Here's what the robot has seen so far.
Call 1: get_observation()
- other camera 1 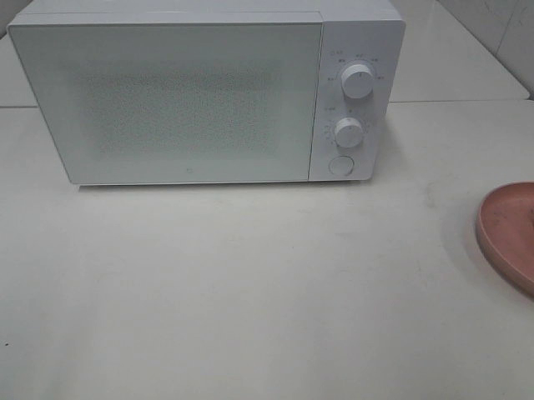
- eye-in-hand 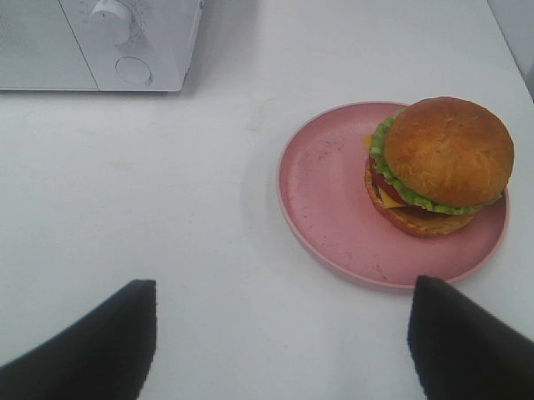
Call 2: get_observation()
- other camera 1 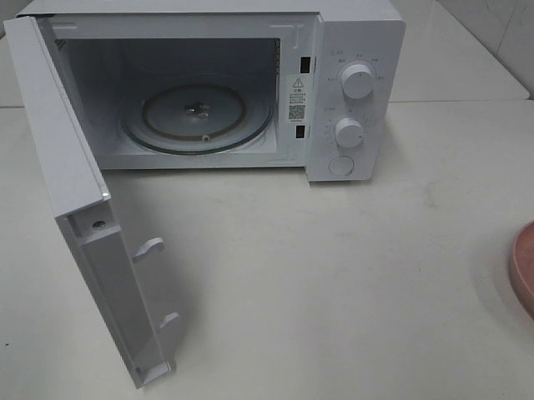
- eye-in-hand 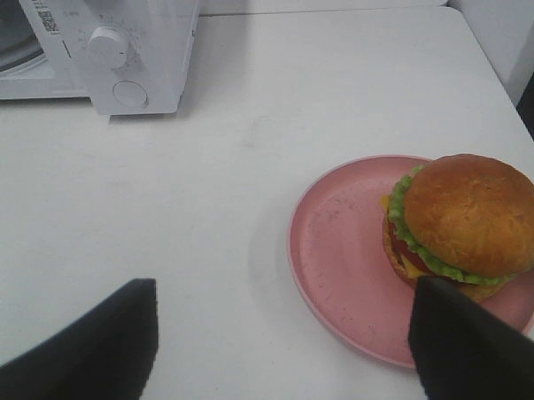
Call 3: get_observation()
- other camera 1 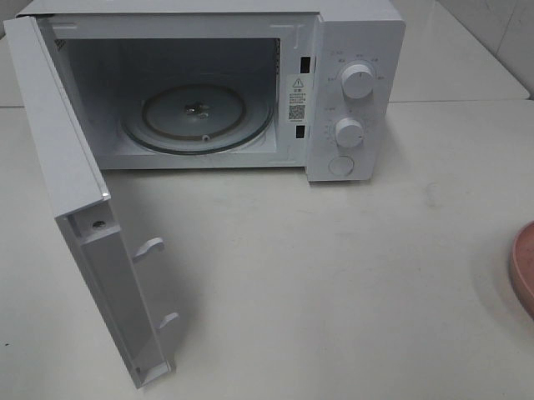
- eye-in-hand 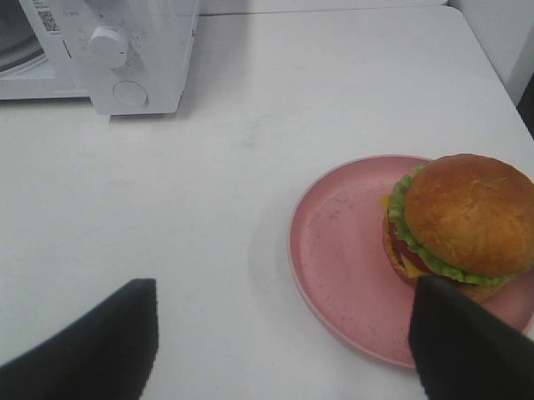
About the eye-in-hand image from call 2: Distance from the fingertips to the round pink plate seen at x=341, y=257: 27.8 cm.
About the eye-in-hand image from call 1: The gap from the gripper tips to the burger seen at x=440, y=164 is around 25.0 cm.
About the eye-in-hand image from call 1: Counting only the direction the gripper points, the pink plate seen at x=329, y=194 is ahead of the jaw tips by 29.2 cm.
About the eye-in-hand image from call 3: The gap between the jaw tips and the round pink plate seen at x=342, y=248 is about 28.2 cm.
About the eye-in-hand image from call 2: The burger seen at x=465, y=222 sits 20.4 cm from the gripper's fingertips.
